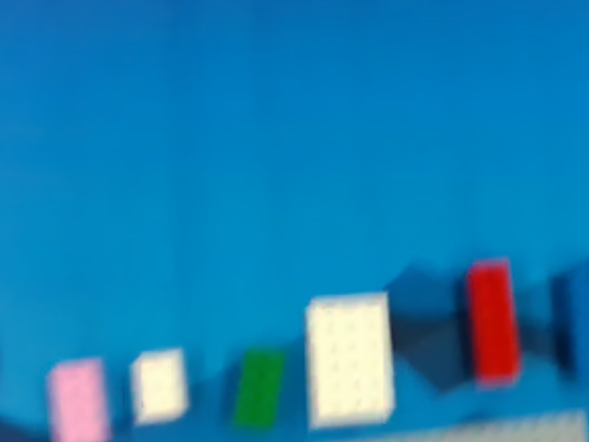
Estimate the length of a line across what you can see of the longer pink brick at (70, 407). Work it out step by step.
Real size ≈ 2.1 cm
Endpoints: (51, 409), (105, 404)
Size in pixels = √((105 − 51)² + (409 − 404)²) = 54 px
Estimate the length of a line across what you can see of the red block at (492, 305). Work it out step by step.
Real size ≈ 5.2 cm
Endpoints: (487, 260), (501, 385)
Size in pixels = √((501 − 487)² + (385 − 260)²) = 126 px
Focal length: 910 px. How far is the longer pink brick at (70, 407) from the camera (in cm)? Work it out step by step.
Distance from the camera = focal length × real size / size in pixels = 910 × 2.1 / 54 = 35.4 cm
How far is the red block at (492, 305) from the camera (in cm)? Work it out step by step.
Distance from the camera = focal length × real size / size in pixels = 910 × 5.2 / 126 = 37.6 cm
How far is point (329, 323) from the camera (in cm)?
37.5
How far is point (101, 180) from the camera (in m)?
0.374
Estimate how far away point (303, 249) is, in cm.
38.1
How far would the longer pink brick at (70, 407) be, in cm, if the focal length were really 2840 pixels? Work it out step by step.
Distance from the camera = focal length × real size / size in pixels = 2840 × 2.1 / 54 = 110.4 cm
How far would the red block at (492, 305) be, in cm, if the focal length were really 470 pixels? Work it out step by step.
Distance from the camera = focal length × real size / size in pixels = 470 × 5.2 / 126 = 19.4 cm
